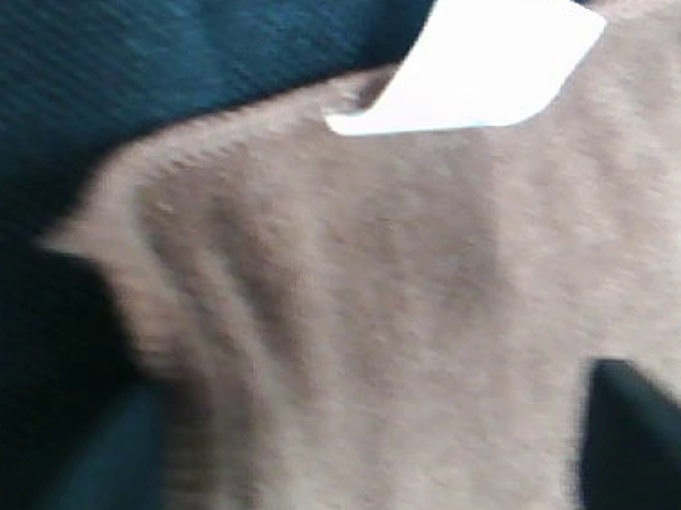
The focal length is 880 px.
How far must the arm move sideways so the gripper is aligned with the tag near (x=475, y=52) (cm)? right by 1.5
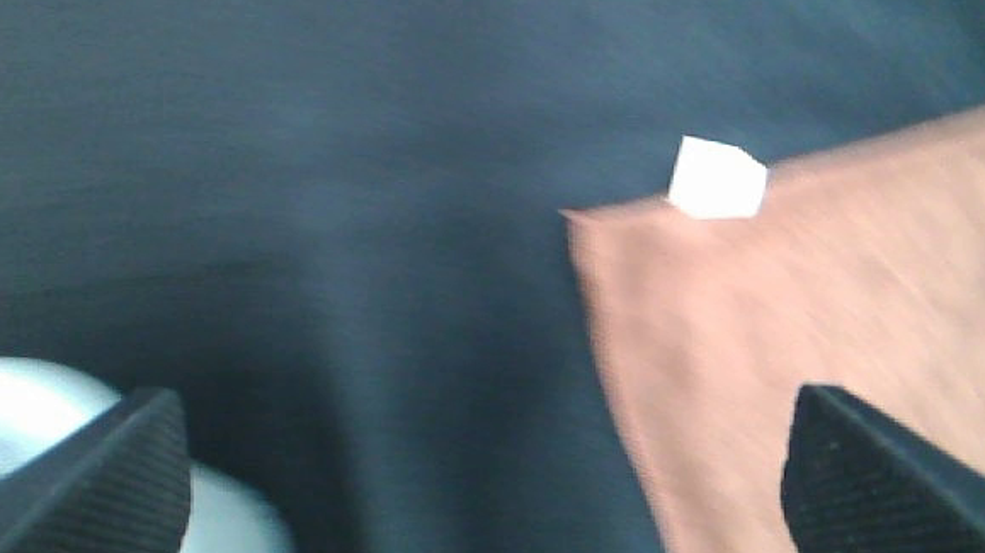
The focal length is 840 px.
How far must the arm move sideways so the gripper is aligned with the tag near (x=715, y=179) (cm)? right by 11.7
